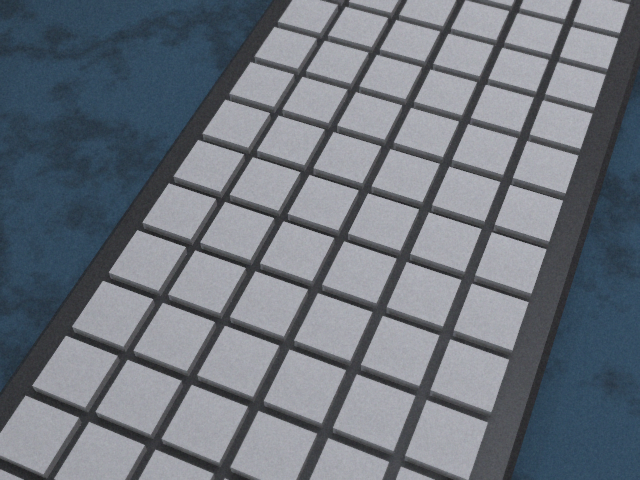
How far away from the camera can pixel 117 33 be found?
1.099ft

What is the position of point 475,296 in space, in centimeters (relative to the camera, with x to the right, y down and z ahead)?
(4.2, 1.5, 24.3)

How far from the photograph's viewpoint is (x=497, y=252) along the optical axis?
0.827ft

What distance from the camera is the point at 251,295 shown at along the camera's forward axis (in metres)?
0.245

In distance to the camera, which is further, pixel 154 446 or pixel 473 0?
pixel 473 0

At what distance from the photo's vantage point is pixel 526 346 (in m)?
0.237

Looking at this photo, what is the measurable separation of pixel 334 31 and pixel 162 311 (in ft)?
0.400

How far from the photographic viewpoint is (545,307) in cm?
24.4

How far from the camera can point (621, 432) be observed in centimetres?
23.8

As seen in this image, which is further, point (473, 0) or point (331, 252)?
point (473, 0)

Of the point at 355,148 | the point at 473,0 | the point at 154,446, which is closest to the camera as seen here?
the point at 154,446

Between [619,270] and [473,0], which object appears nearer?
[619,270]

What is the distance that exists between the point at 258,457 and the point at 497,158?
11.8 centimetres

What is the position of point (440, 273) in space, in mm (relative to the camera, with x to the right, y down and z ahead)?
(33, 9, 248)

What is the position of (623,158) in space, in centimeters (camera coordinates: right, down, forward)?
(10.0, -2.7, 29.4)

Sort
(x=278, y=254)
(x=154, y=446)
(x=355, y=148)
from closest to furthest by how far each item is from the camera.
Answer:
(x=154, y=446) → (x=278, y=254) → (x=355, y=148)

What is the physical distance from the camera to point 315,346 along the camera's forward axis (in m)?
0.235

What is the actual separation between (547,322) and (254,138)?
10.5 cm

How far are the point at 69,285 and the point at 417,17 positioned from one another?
149 mm

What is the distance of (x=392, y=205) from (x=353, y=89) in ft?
0.172

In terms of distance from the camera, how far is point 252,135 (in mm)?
280

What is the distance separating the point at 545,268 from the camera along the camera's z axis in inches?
9.92

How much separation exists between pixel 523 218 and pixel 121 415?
0.125 meters
